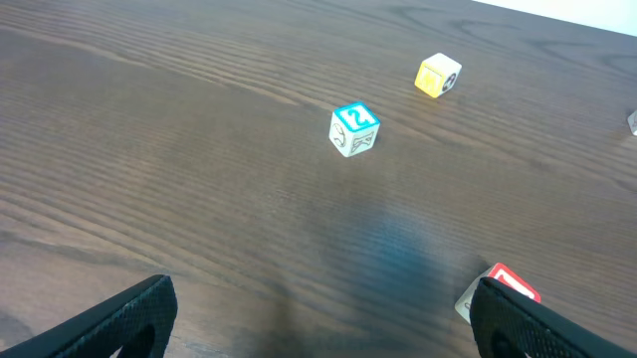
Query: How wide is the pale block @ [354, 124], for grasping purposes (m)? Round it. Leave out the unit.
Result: 0.04
